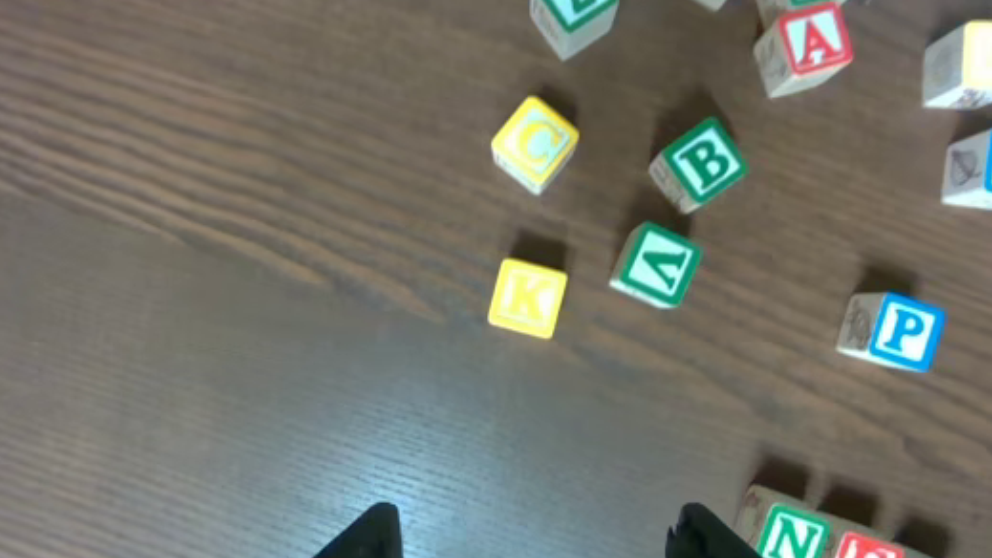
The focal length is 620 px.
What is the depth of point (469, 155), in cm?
30.9
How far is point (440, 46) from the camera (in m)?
0.308
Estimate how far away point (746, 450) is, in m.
0.314
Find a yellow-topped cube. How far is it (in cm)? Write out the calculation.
Location: (538, 136)
Edges: (510, 174), (558, 115)
Apparent size = sqrt((558 - 510)^2 + (174 - 115)^2) = 76 px
Physical size: about 3.4 cm
Depth = focal length * physical size / apparent size = 620 * 3.4 / 76 = 27.7 cm
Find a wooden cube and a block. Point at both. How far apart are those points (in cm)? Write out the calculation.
Wooden cube: pixel (700, 165), depth: about 28.1 cm
Block: pixel (975, 64), depth: about 28.2 cm
Difference across the image: about 13.6 cm
Depth difference = 28.2 - 28.1 = 0.1 cm
Distance = sqrt(difference across the image^2 + depth difference^2) = sqrt(13.6^2 + 0.1^2) = 13.6 cm
